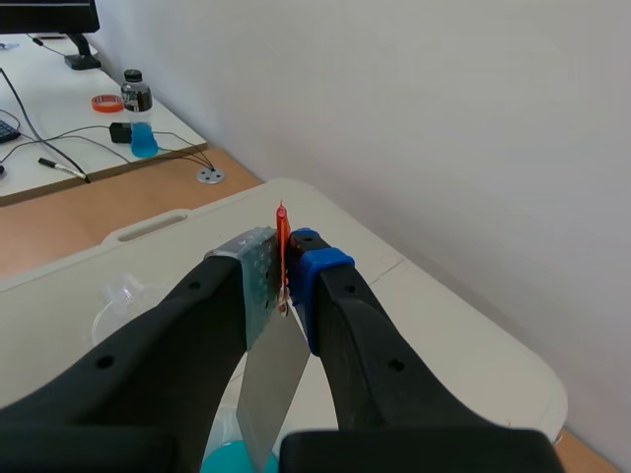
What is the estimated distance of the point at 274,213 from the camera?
625 mm

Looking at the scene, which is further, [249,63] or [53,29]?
[53,29]

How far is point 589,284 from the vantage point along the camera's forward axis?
545 millimetres

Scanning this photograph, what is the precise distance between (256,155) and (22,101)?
77.7 centimetres

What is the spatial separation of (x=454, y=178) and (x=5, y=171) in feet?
3.330

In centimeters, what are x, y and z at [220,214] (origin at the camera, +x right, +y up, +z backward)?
(-15.8, 3.1, -60.4)

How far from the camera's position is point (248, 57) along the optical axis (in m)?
0.895

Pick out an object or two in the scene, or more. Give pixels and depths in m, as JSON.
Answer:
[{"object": "orange handle", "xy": [282, 240], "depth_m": 0.127}]

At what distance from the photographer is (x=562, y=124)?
497 millimetres

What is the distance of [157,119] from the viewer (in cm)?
120.6

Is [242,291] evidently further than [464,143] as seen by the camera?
No

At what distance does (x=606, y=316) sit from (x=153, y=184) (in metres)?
0.973

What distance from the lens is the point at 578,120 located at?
1.584 feet

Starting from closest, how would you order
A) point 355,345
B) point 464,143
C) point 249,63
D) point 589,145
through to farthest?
point 355,345
point 589,145
point 464,143
point 249,63

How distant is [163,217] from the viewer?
0.592 m

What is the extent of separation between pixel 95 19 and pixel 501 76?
4.199ft

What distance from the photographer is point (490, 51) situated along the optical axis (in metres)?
0.525

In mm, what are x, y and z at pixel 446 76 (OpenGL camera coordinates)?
(189, 240, -583)
